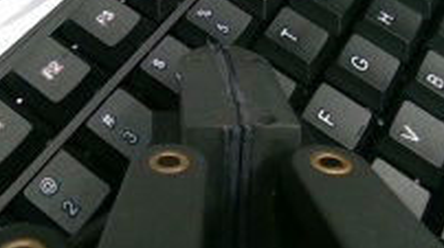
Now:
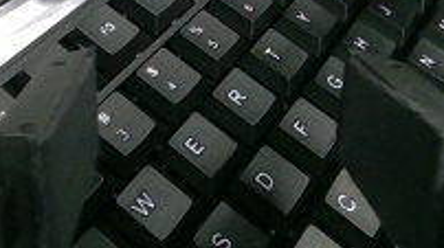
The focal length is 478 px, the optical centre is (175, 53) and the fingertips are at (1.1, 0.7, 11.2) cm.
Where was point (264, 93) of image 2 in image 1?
[283, 80]
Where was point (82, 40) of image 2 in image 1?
[77, 32]
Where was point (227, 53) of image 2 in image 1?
[239, 38]
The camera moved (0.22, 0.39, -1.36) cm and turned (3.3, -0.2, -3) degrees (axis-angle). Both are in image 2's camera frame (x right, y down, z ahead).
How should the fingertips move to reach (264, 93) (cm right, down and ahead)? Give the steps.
Match in image 1: (283, 80)
Lens distortion: small
Corrected for the turn = (283, 80) rotated by (-3.3, 0.2, 3) degrees = (283, 113)
Shift in y = 113 - 93 = 20 px
Pixels from centre = 113 - 53 = 60 px
Depth = (focal length * move down - pixels from centre * move ahead) / shift = (478 * 0.39 - 60 * (-1.36)) / 20 = (186.42 - (-81.6)) / 20 = 268.02 / 20 = 13.4 cm
Right of the camera = (x - centre x) * depth / focal length = (264 - 175) * 13.4 / 478 = 2.5 cm
Down from the camera = (y - centre y) * depth / focal length = (93 - 53) * 13.4 / 478 = 1.1 cm
Offset = (right, down, depth) - fingertips = (2.5, 1.1, 13.4) - (1.1, 0.7, 11.2) = (1.4, 0.4, 2.2) cm
Between the fingers? no
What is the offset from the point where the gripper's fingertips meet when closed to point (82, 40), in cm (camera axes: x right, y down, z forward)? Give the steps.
Match in image 1: (77, 32)
Lens distortion: small
Corrected for the turn = (77, 32) rotated by (-3.3, 0.2, 3) degrees = (79, 54)
Shift in y = 54 - 40 = 14 px
Pixels from centre = 54 - 53 = 1 px
Depth = (focal length * move down - pixels from centre * move ahead) / shift = (478 * 0.39 - 1 * (-1.36)) / 14 = (186.42 - (-1.36)) / 14 = 187.78 / 14 = 13.4 cm
Right of the camera = (x - centre x) * depth / focal length = (82 - 175) * 13.4 / 478 = -2.6 cm
Down from the camera = (y - centre y) * depth / focal length = (40 - 53) * 13.4 / 478 = -0.4 cm
Offset = (right, down, depth) - fingertips = (-2.6, -0.4, 13.4) - (1.1, 0.7, 11.2) = (-3.7, -1.1, 2.2) cm
Between the fingers? no
